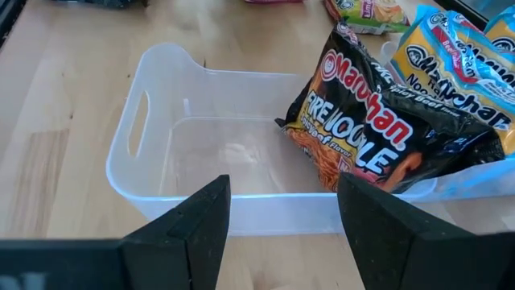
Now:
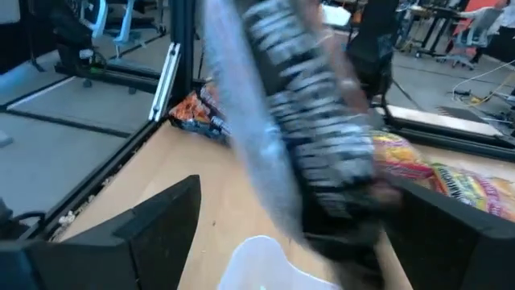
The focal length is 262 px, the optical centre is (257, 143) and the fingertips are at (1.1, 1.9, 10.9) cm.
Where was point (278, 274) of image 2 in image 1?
[192, 82]
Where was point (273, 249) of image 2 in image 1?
[181, 54]
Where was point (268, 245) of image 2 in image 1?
[175, 50]
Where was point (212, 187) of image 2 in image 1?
[113, 50]
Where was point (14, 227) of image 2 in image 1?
out of view
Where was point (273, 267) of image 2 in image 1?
[189, 76]
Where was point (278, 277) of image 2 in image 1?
[193, 85]
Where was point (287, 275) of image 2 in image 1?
[204, 81]
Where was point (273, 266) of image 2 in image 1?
[188, 74]
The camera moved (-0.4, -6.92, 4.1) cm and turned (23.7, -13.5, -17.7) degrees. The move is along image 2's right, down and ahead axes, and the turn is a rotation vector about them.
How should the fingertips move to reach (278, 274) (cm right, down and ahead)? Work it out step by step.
Same point in image 1: (192, 82)
Lens distortion: small
Without the rotation = (192, 82) rotated by (-23.7, 13.5, 17.7) degrees = (260, 184)
Parallax in y = 184 − 274 = -90 px
Pixels from centre = 184 − 143 = 41 px
Depth = (focal length × move down − pixels from centre × move ahead) / parallax = (262 × (-6.92) − 41 × 4.1) / (-90) = (-1813.04 − 168.1) / (-90) = -1981.14 / (-90) = 22.0 cm
Right of the camera = (x − centre x) × depth / focal length = (278 − 257) × 22.0 / 262 = 1.8 cm
Down from the camera = (y − centre y) × depth / focal length = (274 − 143) × 22.0 / 262 = 11.0 cm
Offset = (right, down, depth) − fingertips = (1.8, 11.0, 22.0) − (1.1, 1.9, 10.9) = (0.7, 9.1, 11.1) cm
Would the fingertips close on that exact spot? no
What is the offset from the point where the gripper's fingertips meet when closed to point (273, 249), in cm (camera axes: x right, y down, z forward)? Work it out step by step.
Same point in image 1: (181, 54)
Lens distortion: small
Without the rotation = (181, 54) rotated by (-23.7, 13.5, 17.7) degrees = (259, 157)
Parallax in y = 157 − 249 = -92 px
Pixels from centre = 157 − 143 = 14 px
Depth = (focal length × move down − pixels from centre × move ahead) / parallax = (262 × (-6.92) − 14 × 4.1) / (-92) = (-1813.04 − 57.4) / (-92) = -1870.44 / (-92) = 20.3 cm
Right of the camera = (x − centre x) × depth / focal length = (273 − 257) × 20.3 / 262 = 1.2 cm
Down from the camera = (y − centre y) × depth / focal length = (249 − 143) × 20.3 / 262 = 8.2 cm
Offset = (right, down, depth) − fingertips = (1.2, 8.2, 20.3) − (1.1, 1.9, 10.9) = (0.1, 6.3, 9.4) cm
Would the fingertips close on that exact spot? no
